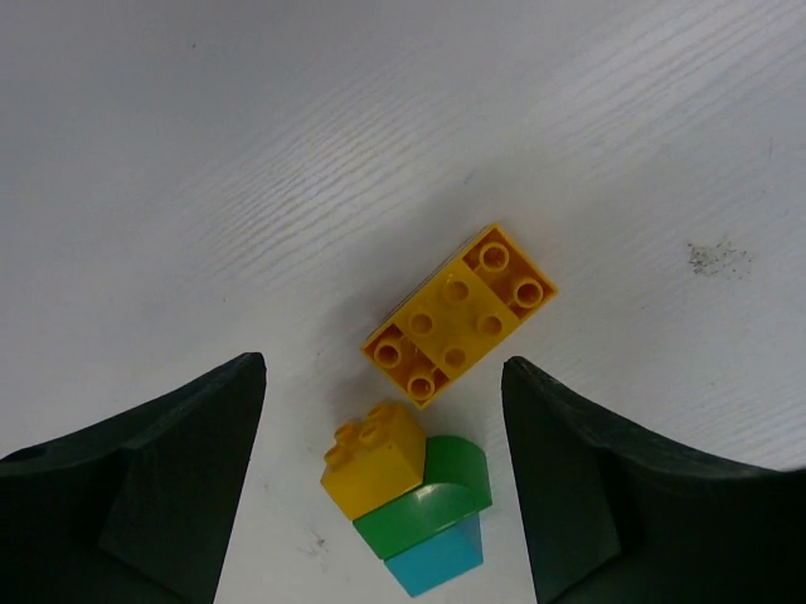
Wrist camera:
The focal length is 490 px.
1. whats the distance to the green lego from the gripper fingers
Give it in centimetres. Leave out the unit.
5.5
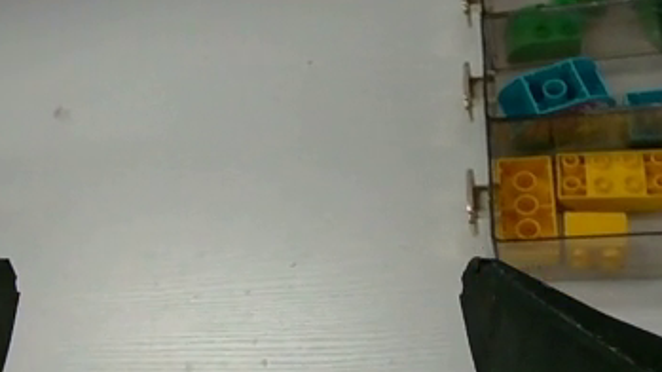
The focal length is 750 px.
2. whats the distance to the green brick at pixel (x=541, y=37) from the gripper fingers
Give it in centimetres. Leave out the unit.
40.0
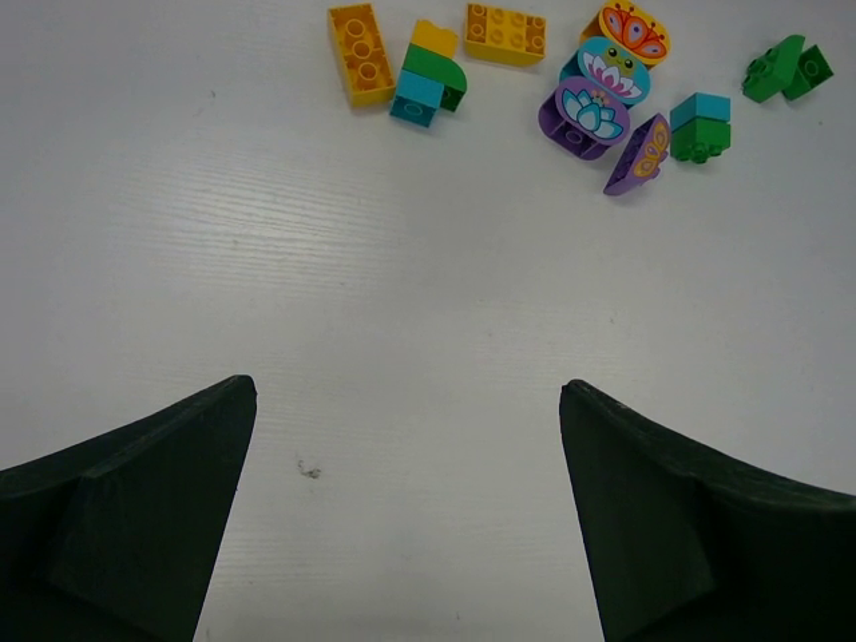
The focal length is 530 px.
3. whats the distance to the green brick at pixel (x=702, y=139) from the gripper fingers
Give it in centimetres. Leave out the unit.
37.2
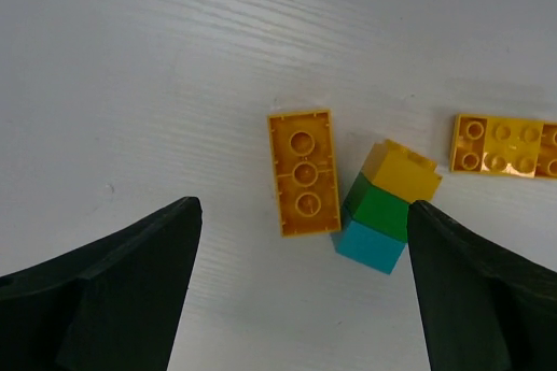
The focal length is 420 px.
4. whats the distance to the orange lego at pixel (x=303, y=152) from the gripper fingers
Give it in centimetres. Leave out the unit.
6.5
